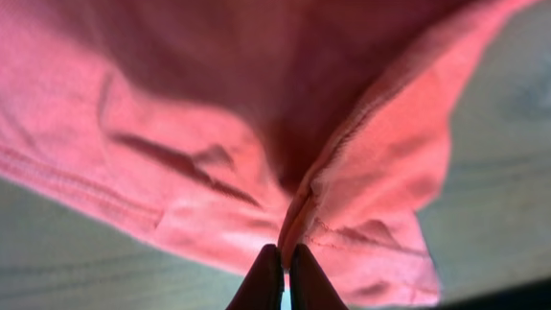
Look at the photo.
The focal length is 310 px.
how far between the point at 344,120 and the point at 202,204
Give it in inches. Around 2.9 in, point to point.
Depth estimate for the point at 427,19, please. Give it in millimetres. The point at 427,19 sits about 112 mm away.
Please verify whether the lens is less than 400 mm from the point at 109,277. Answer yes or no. Yes
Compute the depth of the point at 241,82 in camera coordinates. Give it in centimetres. Approximately 11.8 cm.
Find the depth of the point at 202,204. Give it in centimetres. That's 14.5 cm.
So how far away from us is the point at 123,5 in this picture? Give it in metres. 0.101 m or so.
